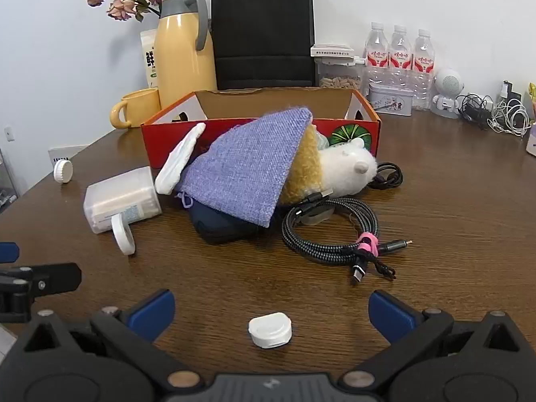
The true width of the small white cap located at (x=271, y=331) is 1.1in.
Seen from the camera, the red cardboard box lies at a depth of 21.9in.
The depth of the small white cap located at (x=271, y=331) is 7.2in.
